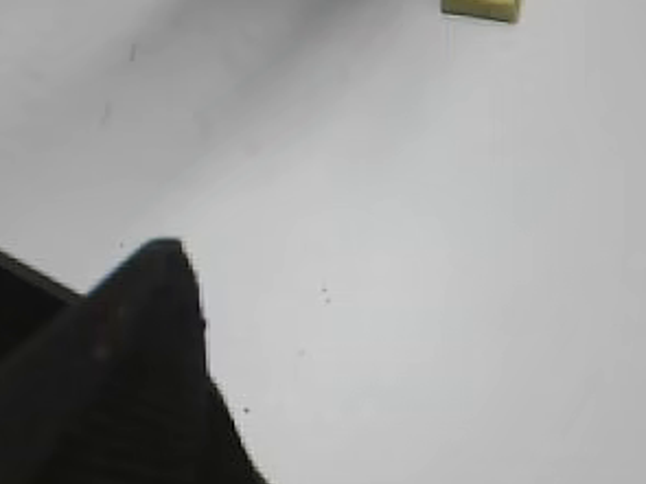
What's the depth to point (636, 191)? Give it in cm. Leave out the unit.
38.7

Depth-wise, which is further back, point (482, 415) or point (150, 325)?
point (482, 415)

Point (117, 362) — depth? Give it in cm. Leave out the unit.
9.9

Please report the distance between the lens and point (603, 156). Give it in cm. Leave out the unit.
39.6

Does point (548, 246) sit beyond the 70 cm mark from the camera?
No

